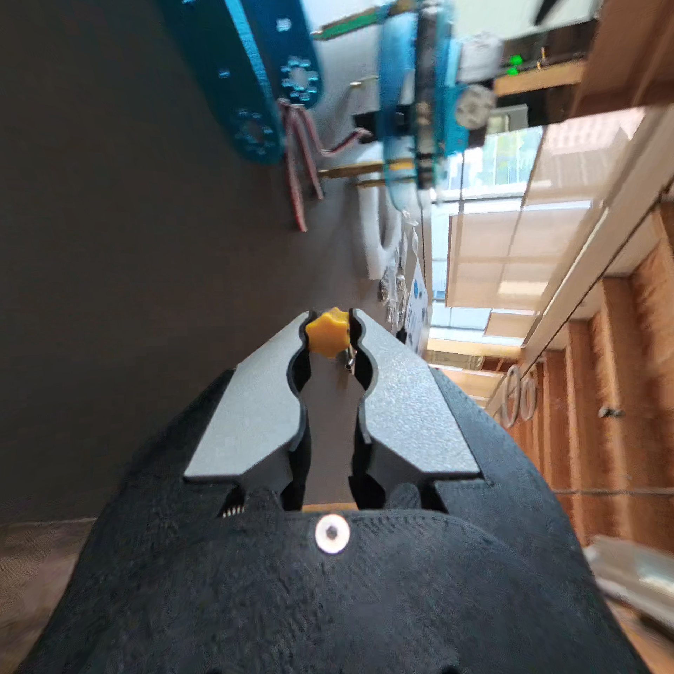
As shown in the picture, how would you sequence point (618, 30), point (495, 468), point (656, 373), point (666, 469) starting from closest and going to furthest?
point (495, 468), point (618, 30), point (666, 469), point (656, 373)

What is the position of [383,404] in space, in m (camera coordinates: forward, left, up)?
(0.082, -0.014, -0.019)

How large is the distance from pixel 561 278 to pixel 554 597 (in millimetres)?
5630

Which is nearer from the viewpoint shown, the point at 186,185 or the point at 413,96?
the point at 186,185

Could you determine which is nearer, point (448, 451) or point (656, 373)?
point (448, 451)

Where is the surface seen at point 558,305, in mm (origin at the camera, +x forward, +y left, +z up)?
(4768, -3732, 530)

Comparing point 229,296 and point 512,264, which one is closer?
point 229,296

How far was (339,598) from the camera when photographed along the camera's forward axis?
0.141ft

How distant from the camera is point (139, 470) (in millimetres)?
64

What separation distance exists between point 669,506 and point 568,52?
442.9cm

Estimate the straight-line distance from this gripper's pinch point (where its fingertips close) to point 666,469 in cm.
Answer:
461.0

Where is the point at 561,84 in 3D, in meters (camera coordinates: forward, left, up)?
(2.372, -1.880, 2.119)

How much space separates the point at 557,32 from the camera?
8.032 ft

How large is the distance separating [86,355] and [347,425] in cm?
25.0

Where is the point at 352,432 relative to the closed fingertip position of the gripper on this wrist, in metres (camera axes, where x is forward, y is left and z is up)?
(0.164, -0.019, -0.120)

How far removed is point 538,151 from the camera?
10.099ft

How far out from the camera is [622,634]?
43 mm

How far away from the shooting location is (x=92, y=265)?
7.7 centimetres

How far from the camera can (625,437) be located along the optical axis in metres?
3.201

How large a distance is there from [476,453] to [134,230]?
0.114 meters

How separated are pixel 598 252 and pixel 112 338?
203.82 inches

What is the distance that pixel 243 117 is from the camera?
0.356 ft

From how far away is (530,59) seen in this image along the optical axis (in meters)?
2.625

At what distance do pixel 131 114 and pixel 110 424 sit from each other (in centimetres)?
9.2

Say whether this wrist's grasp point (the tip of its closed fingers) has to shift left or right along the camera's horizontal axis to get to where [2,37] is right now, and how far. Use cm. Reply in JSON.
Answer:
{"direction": "left", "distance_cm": 6.8}

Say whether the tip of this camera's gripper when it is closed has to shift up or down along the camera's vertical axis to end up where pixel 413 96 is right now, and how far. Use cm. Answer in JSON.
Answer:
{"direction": "up", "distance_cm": 10.5}

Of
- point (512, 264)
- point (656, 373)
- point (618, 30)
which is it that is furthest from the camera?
point (512, 264)
